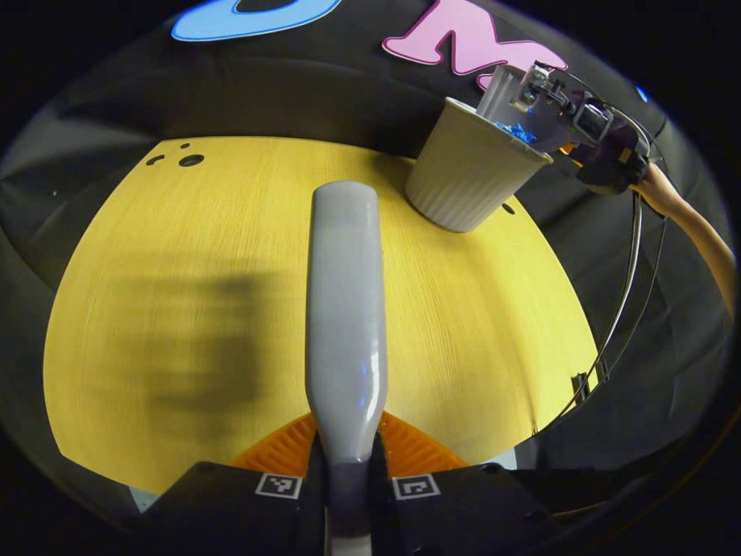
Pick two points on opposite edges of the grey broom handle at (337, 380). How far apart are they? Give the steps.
Real span ≈ 3.0 cm
Edge pixels: (306, 380), (387, 380)
Apparent span = 387 - 306 = 81 px
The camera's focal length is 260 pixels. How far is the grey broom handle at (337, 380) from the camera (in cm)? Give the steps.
Depth = focal length * real span / apparent span = 260 * 3.0 / 81 = 9.6 cm
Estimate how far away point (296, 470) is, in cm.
7.2
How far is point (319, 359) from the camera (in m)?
0.09
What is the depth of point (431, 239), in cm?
33.4
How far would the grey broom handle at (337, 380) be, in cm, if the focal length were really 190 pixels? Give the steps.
Depth = focal length * real span / apparent span = 190 * 3.0 / 81 = 7.0 cm
